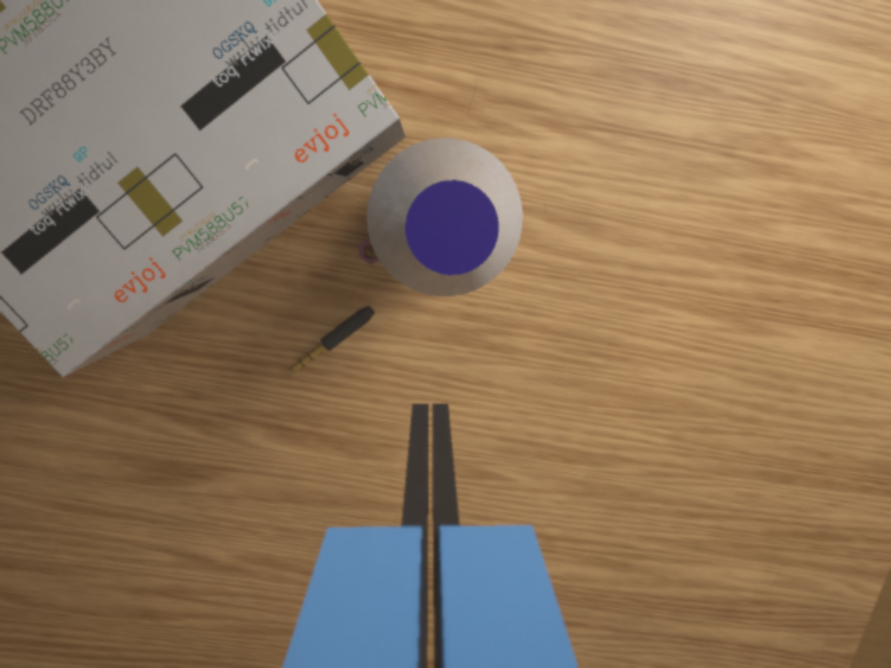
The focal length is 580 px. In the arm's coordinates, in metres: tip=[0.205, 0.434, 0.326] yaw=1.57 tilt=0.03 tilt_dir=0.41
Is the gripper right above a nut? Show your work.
Nut: at (364, 255)
Spot straight below the gripper: (426, 286)
Gap right in the picture: about -0.042 m
Gap up in the picture: about 0.022 m
Picture right, in the arm's axes = (cos(yaw), sin(yaw)) = (cos(1.57), sin(1.57)) = (0.001, 1.000)
Picture up, in the arm's axes = (-sin(yaw), cos(yaw)) = (-1.000, 0.001)
Move = gap right * picture right + gap up * picture up = -0.042 * (0.001, 1.000) + 0.022 * (-1.000, 0.001) = (-0.022, -0.042) m
Target = tip + move = (0.205, 0.434) + (-0.022, -0.042) = (0.183, 0.392) m
Length of the move = sqrt((-0.022)^2 + (-0.042)^2) = 0.047 m
Lined up (within 0.02 m)? 0.047 >= 0.02, so no
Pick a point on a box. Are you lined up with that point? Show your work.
Box: at (163, 153)
Spot straight below the gripper: (426, 286)
Gap right in the picture: about -0.129 m
Gap up in the picture: about 0.080 m
Picture right, in the arm's axes = (cos(yaw), sin(yaw)) = (cos(1.57), sin(1.57)) = (0.001, 1.000)
Picture up, in the arm's axes = (-sin(yaw), cos(yaw)) = (-1.000, 0.001)
Move = gap right * picture right + gap up * picture up = -0.129 * (0.001, 1.000) + 0.080 * (-1.000, 0.001) = (-0.080, -0.129) m
Target = tip + move = (0.205, 0.434) + (-0.080, -0.129) = (0.125, 0.305) m
Length of the move = sqrt((-0.080)^2 + (-0.129)^2) = 0.152 m
Lined up (within 0.02 m)? 0.152 >= 0.02, so no
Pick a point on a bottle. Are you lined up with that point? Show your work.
Bottle: at (444, 217)
Spot straight below the gripper: (426, 286)
Gap right in the picture: about 0.005 m
Gap up in the picture: about 0.055 m
Picture right, in the arm's axes = (cos(yaw), sin(yaw)) = (cos(1.57), sin(1.57)) = (0.001, 1.000)
Picture up, in the arm's axes = (-sin(yaw), cos(yaw)) = (-1.000, 0.001)
Move = gap right * picture right + gap up * picture up = 0.005 * (0.001, 1.000) + 0.055 * (-1.000, 0.001) = (-0.055, 0.005) m
Target = tip + move = (0.205, 0.434) + (-0.055, 0.005) = (0.150, 0.439) m
Length of the move = sqrt((-0.055)^2 + 0.005^2) = 0.055 m
Lined up (within 0.02 m)? 0.055 >= 0.02, so no
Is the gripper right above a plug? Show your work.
Plug: at (336, 336)
Spot straight below the gripper: (426, 286)
Gap right in the picture: about -0.062 m
Gap up in the picture: about -0.033 m
Picture right, in the arm's axes = (cos(yaw), sin(yaw)) = (cos(1.57), sin(1.57)) = (0.001, 1.000)
Picture up, in the arm's axes = (-sin(yaw), cos(yaw)) = (-1.000, 0.001)
Move = gap right * picture right + gap up * picture up = -0.062 * (0.001, 1.000) + (-0.033) * (-1.000, 0.001) = (0.033, -0.062) m
Target = tip + move = (0.205, 0.434) + (0.033, -0.062) = (0.238, 0.372) m
Length of the move = sqrt(0.033^2 + (-0.062)^2) = 0.070 m
Lined up (within 0.02 m)? 0.070 >= 0.02, so no
